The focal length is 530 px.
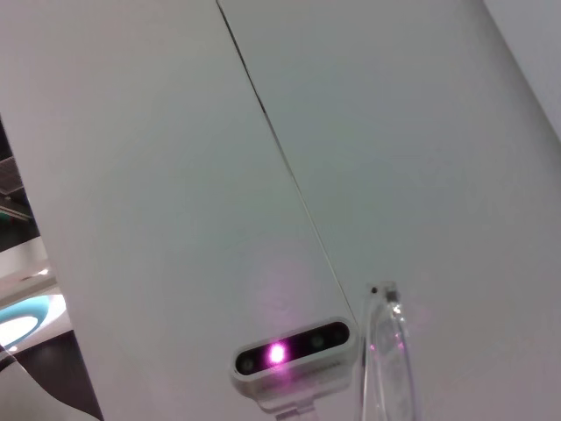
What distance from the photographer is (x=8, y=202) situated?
152.66 inches

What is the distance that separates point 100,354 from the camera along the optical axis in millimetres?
736

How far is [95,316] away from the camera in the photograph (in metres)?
0.743

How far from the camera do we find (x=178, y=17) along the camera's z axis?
0.781 meters

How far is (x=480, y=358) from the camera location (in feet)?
2.267

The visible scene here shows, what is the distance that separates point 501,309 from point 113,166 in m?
0.567

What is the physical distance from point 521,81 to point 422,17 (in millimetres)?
161

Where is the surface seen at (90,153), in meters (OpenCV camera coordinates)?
(-0.283, -0.085, 0.772)

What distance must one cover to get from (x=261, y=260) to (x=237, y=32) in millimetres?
332

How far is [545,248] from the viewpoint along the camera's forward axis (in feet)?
2.308

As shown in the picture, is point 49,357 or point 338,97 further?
point 49,357

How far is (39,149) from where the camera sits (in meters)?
0.780

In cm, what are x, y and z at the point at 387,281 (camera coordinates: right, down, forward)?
(13.6, 9.3, 71.0)

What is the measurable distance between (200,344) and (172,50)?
1.381ft

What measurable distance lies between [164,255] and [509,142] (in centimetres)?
49.7

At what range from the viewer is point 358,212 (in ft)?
2.376

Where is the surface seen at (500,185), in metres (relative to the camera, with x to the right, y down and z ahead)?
(0.286, -0.035, 0.716)

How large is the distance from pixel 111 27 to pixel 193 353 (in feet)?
1.593

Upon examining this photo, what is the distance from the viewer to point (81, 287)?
0.750 meters

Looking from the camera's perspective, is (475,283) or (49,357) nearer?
(475,283)
